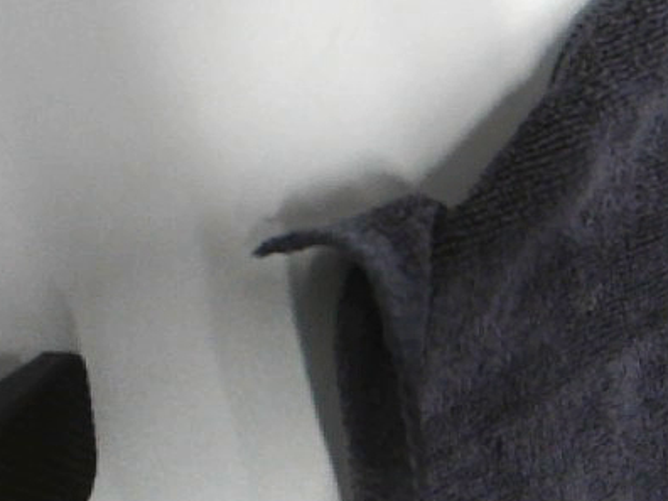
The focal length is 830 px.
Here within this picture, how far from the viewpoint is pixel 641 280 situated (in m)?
0.173

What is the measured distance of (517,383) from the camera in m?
0.162

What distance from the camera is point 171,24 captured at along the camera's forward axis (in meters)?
0.128

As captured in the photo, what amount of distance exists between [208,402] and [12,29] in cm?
6.4

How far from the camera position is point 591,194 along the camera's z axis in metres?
0.161

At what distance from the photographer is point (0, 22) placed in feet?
0.390

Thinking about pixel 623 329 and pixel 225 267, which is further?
pixel 623 329

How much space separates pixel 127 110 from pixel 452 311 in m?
0.067

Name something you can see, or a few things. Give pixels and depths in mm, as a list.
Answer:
- towel [395, 263]: 131 mm

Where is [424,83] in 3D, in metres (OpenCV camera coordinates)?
(0.016, -0.030, 0.147)

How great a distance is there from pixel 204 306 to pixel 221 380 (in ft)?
0.042

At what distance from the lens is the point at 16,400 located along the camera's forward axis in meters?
0.103

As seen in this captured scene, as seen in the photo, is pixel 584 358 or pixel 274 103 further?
pixel 584 358

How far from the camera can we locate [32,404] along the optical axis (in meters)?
0.105

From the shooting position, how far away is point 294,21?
136 millimetres

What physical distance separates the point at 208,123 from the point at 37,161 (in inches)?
1.00

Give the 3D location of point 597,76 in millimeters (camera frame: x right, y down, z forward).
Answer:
(51, -34, 157)
